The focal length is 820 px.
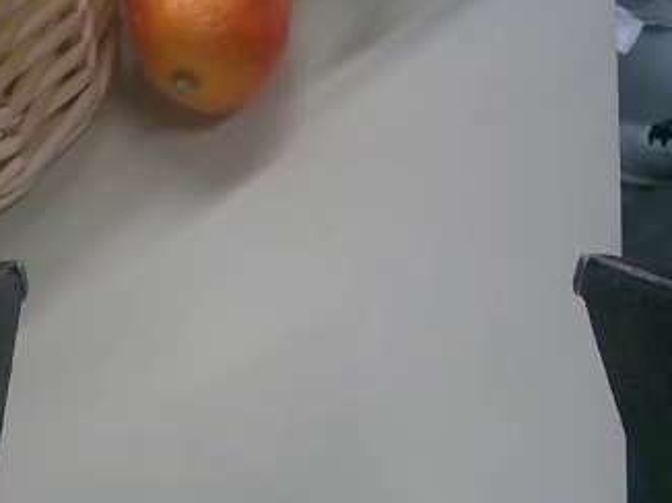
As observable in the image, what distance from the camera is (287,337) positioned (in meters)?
0.202

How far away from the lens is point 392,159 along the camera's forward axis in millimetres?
242

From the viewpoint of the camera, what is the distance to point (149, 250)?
214mm

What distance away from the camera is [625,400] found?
97 mm

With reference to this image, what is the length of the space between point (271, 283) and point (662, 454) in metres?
0.131

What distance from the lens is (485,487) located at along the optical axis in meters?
0.184

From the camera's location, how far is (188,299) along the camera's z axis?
0.205m

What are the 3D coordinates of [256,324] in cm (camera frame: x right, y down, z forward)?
(-2.0, 1.8, 20.3)

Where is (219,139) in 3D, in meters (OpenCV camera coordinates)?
(-0.035, -0.034, 0.241)

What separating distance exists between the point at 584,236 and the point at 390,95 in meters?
0.071

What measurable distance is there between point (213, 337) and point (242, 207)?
0.043 m

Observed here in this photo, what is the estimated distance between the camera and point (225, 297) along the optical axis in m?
0.207

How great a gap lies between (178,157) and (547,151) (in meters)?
0.108

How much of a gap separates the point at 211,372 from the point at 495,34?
157 millimetres

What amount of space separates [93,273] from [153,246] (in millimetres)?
18

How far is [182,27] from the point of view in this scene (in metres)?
0.223

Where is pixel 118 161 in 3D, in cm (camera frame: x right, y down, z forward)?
(-6.3, -2.6, 23.2)

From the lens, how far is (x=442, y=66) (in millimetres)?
268
